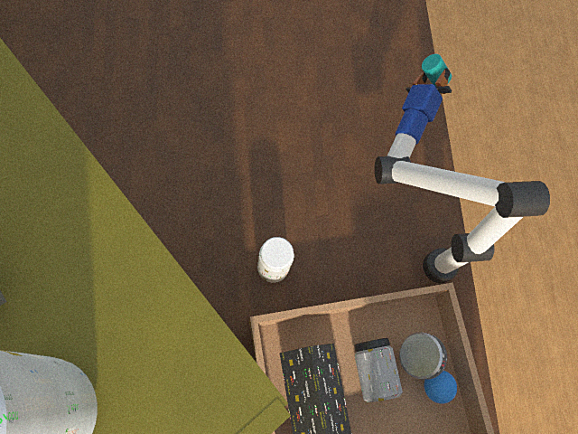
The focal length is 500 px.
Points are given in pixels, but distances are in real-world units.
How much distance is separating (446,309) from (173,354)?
76.5cm

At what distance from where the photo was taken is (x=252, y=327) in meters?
0.91

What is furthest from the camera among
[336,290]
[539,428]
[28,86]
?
[539,428]

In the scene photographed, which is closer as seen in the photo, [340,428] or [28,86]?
[28,86]

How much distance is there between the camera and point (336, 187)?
3.574 ft

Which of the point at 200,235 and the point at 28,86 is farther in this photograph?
the point at 200,235

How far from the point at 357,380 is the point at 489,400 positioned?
27.0 cm

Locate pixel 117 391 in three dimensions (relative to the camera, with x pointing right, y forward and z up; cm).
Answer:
(-11.0, 32.2, -11.2)

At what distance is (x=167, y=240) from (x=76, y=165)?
2.174 ft

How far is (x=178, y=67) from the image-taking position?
3.765 feet

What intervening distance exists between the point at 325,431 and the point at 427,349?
0.797 ft

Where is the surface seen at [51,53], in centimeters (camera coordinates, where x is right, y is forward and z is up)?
(-53.2, 112.8, 36.6)

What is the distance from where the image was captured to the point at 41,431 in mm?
226

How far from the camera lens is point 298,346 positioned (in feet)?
3.19

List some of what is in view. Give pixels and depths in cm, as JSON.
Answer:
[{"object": "can", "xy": [423, 355], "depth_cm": 92.0}, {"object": "jar", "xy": [275, 259], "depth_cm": 89.7}, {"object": "cylinder", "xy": [434, 68], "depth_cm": 97.1}, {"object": "ball", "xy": [441, 388], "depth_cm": 91.4}]

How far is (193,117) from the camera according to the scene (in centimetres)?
111.1

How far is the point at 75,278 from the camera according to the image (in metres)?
0.34

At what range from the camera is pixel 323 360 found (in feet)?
2.92
